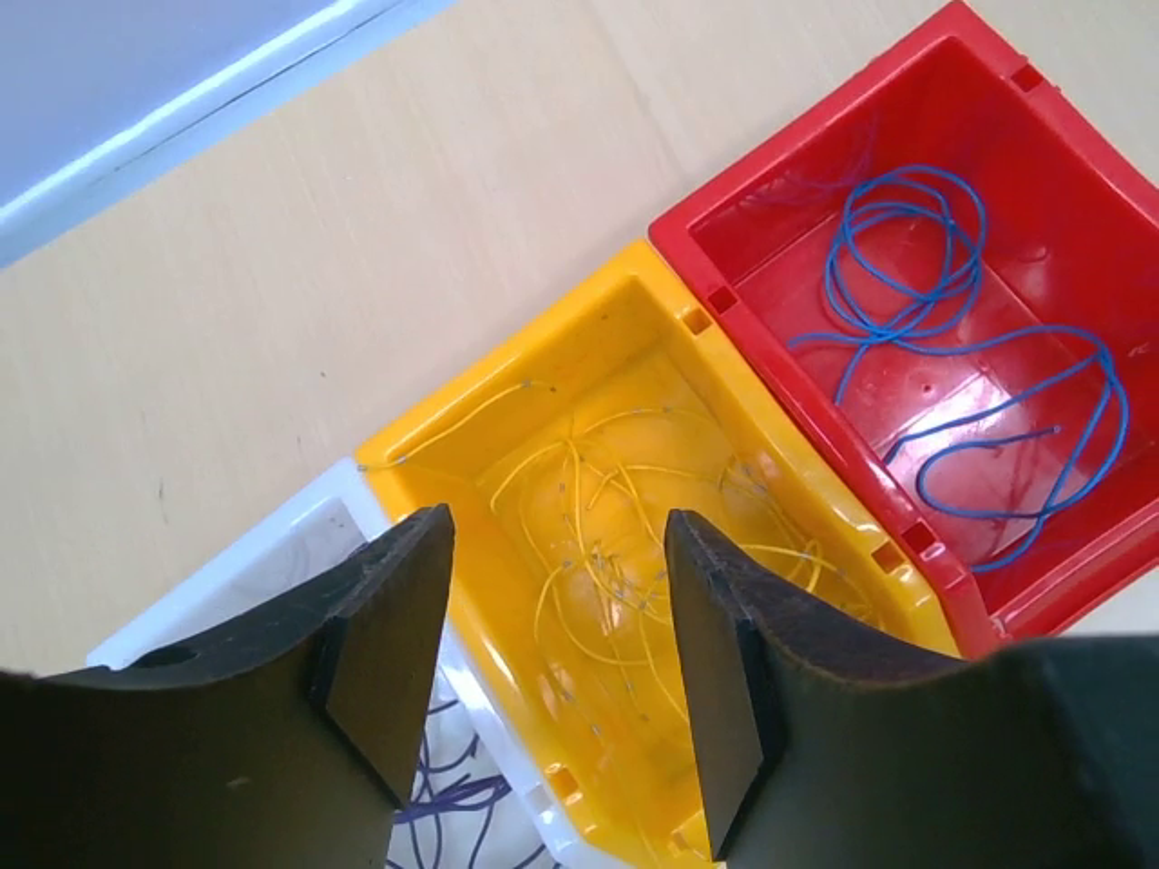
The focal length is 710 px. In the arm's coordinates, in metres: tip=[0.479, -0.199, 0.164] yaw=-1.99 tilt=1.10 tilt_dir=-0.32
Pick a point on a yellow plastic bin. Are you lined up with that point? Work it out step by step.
Yellow plastic bin: pixel (618, 415)
Going straight down, the gripper lands at: (641, 554)
Error right in the picture ≈ -0.007 m
Error up in the picture ≈ 0.056 m
Picture right, in the arm's axes = (cos(yaw), sin(yaw)) = (cos(-1.99), sin(-1.99)) = (-0.407, -0.913)
Picture up, in the arm's axes = (-sin(yaw), cos(yaw)) = (0.913, -0.407)
Move = error right * picture right + error up * picture up = -0.007 * (-0.407, -0.913) + 0.056 * (0.913, -0.407) = (0.054, -0.016) m
Target = tip + move = (0.479, -0.199) + (0.054, -0.016) = (0.533, -0.215) m
Distance to move = sqrt(0.054^2 + (-0.016)^2) = 0.056 m
Lined up (within 0.02 m)? 0.056 >= 0.02, so no
